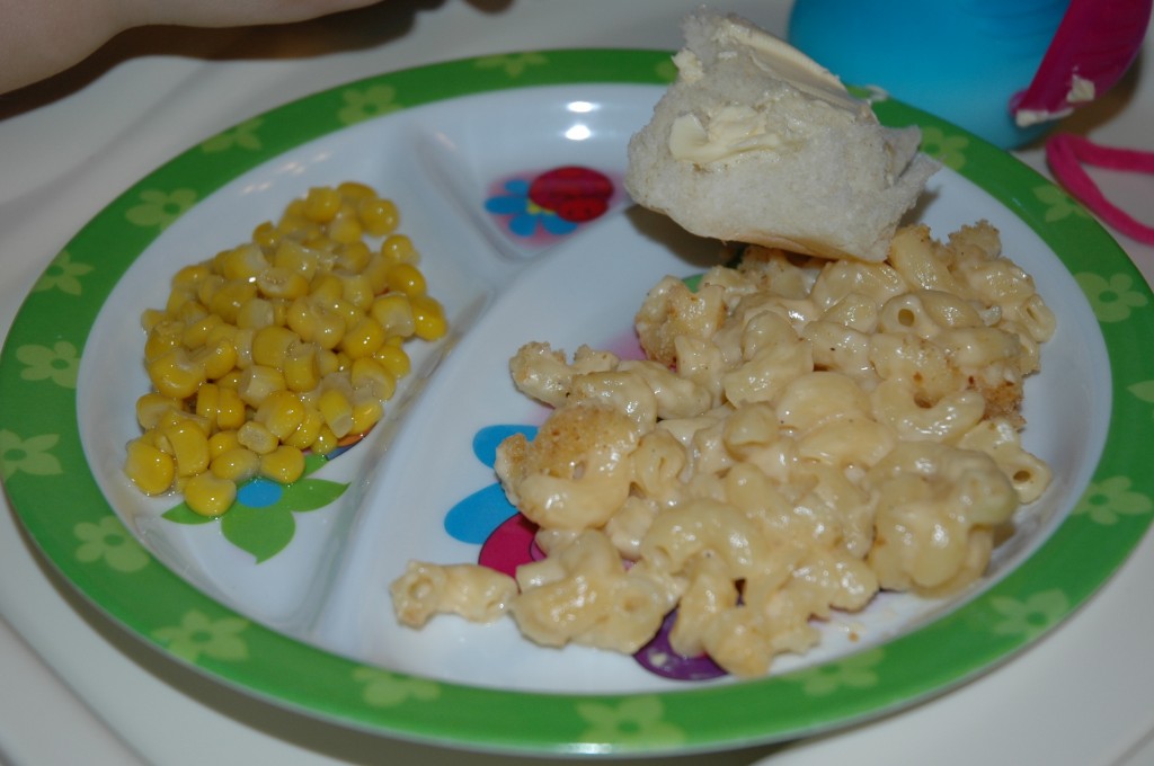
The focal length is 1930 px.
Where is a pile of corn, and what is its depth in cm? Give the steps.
Position in the image: (280, 348)
Edges: (143, 489), (397, 212)
Size in pixels = √((397 − 143)² + (489 − 212)²) = 376 px
True size ≈ 7.1 cm
Distance = focal length × true size ÷ size in pixels = 1930 × 7.1 ÷ 376 = 36.4 cm
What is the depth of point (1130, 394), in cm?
33.4
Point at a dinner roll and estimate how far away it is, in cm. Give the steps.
Position in the image: (772, 150)
Edges: (659, 101), (908, 207)
Size in pixels = √((908 − 659)² + (207 − 101)²) = 271 px
True size ≈ 5.0 cm
Distance = focal length × true size ÷ size in pixels = 1930 × 5.0 ÷ 271 = 35.6 cm
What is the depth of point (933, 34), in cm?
40.0
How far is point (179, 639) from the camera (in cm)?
30.0
